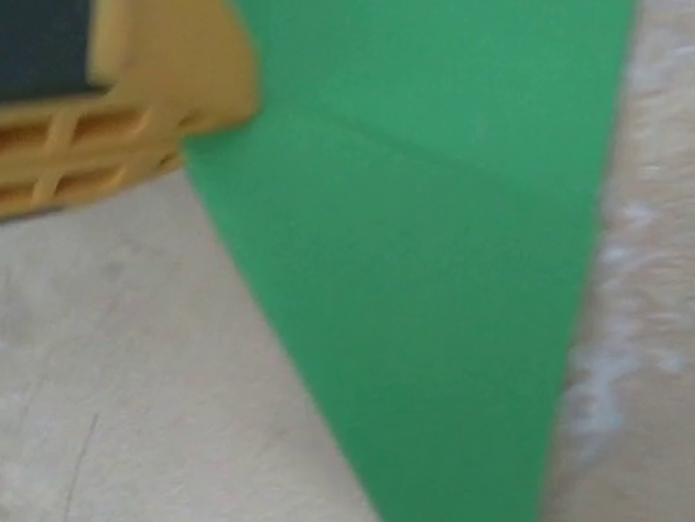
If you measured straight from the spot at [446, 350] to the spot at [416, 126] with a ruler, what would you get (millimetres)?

47mm

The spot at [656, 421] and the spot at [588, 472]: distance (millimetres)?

17mm

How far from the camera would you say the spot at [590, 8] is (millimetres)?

165mm

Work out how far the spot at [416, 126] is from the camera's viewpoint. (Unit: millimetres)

155mm

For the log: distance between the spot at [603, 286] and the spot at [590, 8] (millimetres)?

64mm

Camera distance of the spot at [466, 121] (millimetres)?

157mm

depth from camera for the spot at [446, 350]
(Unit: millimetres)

145mm

